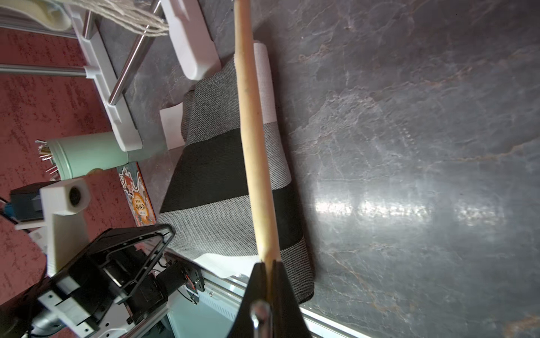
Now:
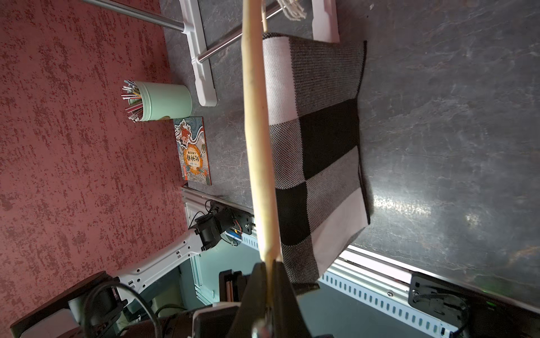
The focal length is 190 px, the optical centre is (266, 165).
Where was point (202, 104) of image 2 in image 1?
[123, 149]
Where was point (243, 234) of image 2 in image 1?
[198, 291]
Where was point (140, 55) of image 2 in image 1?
[71, 108]
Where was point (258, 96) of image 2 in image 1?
moved
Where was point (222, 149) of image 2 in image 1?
[159, 194]
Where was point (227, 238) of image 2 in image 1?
[188, 294]
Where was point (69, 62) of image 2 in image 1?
out of view
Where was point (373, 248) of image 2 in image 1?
[321, 310]
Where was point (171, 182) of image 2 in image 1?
hidden
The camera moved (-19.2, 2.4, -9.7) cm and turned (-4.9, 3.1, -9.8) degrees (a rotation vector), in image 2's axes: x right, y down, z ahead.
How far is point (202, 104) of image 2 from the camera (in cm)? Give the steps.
Same point in image 1: (123, 149)
Lens distortion: small
With the camera's turn undone = (123, 149) rotated by (4.9, -3.1, 9.8) degrees = (110, 105)
Shift in x = 110 − 202 = -92 px
Pixels from centre = 110 − 266 = -156 px
Depth = (focal length × move right − pixels from centre × move ahead) / shift = (190 × (-19.2) − (-156) × (-9.7)) / (-92) = (-3648 − 1513.2) / (-92) = -5161.2 / (-92) = 56.1 cm
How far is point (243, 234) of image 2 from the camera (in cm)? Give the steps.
Same point in image 1: (198, 291)
Lens distortion: small, but non-square pixels can throw off triangulation
Depth by eye ≈ 65.0 cm
